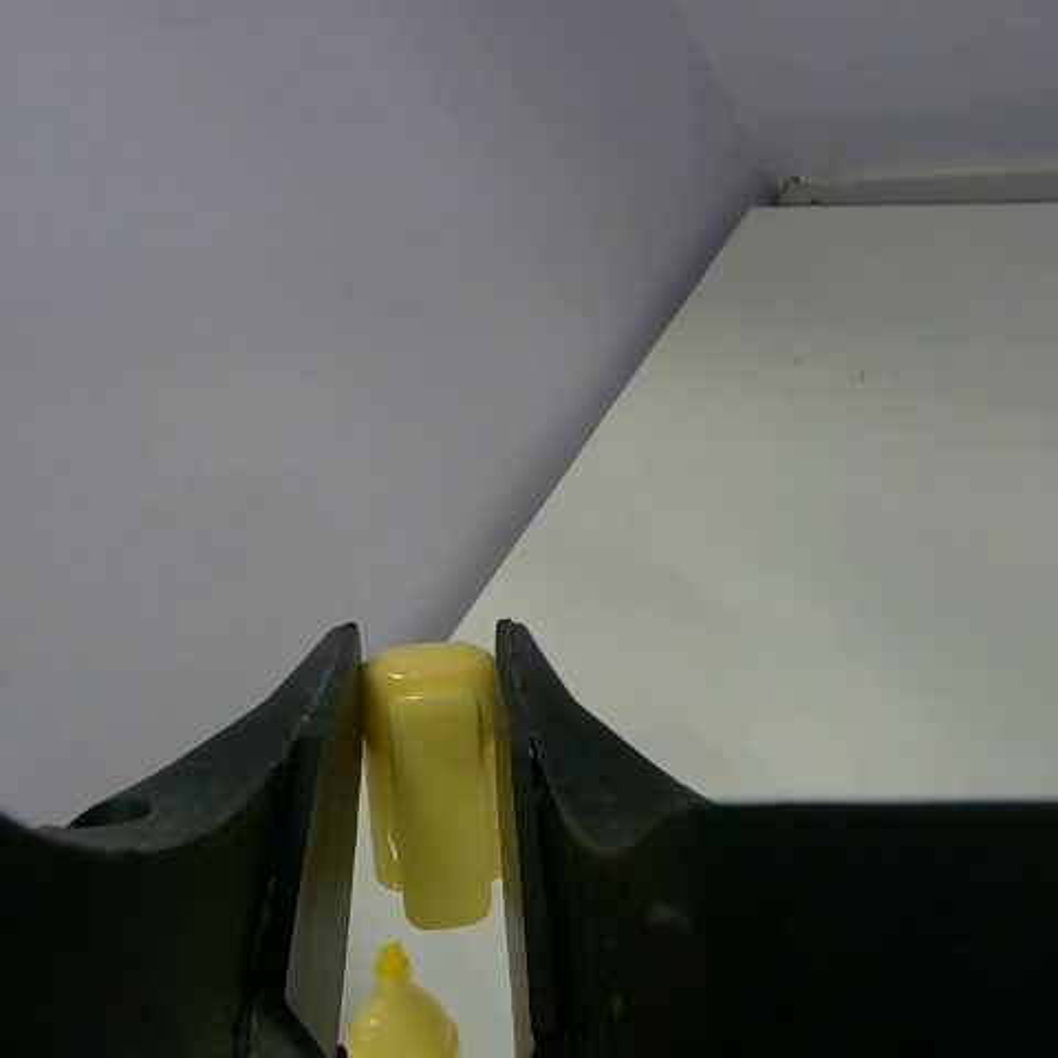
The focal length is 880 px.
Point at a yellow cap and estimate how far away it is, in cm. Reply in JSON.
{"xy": [426, 783], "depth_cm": 13.6}
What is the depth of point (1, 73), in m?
0.44
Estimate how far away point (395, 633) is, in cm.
65.1
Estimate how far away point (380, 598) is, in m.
0.64
